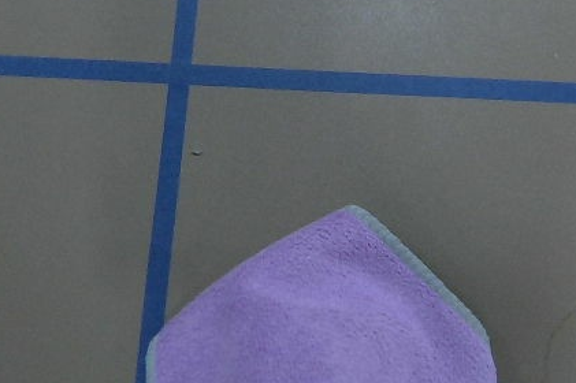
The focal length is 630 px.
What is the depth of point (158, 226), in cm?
29.0
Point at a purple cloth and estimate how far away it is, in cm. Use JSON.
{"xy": [326, 365], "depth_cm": 22.2}
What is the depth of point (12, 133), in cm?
29.8
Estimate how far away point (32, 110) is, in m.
0.300
